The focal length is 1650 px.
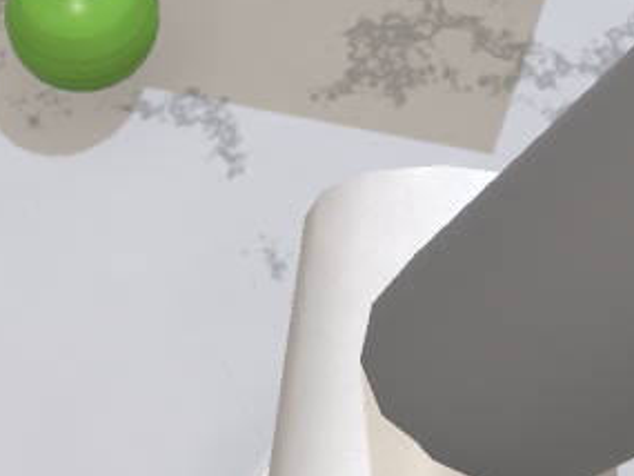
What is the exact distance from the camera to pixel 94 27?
0.639 meters

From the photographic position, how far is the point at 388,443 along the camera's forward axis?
0.387 m

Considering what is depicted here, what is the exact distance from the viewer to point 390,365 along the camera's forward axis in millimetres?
382

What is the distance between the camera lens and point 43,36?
0.641 m

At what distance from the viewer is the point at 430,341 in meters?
0.360

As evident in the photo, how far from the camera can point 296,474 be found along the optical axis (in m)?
0.399
